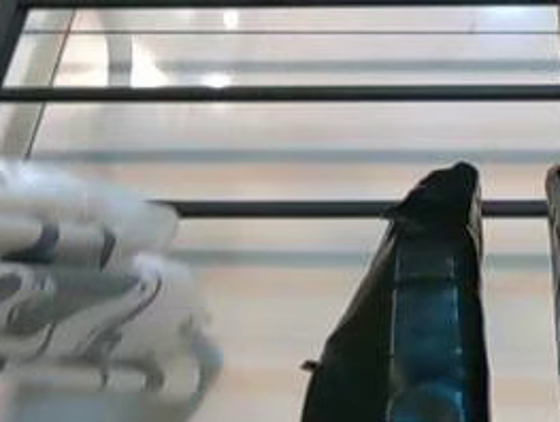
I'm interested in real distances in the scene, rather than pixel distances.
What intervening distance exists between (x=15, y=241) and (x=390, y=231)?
0.435 metres

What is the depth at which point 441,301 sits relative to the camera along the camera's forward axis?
0.075 meters

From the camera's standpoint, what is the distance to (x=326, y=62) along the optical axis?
0.896 metres

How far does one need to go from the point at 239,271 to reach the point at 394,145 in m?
0.189

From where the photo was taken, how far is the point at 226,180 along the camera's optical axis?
0.856m

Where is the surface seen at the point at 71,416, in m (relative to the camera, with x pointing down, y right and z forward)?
(0.168, -0.169, 0.786)

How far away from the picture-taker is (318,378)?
76 millimetres

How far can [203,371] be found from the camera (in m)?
0.776

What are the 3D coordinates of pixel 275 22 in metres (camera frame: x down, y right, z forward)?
(-0.205, -0.004, 0.933)

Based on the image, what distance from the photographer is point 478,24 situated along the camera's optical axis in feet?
2.884

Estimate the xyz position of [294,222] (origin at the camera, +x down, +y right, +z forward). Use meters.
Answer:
(0.010, 0.016, 0.819)

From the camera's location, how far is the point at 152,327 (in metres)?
0.606

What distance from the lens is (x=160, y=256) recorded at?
59.2 cm

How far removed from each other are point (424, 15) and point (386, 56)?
2.57 inches

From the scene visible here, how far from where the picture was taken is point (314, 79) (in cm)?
89.0
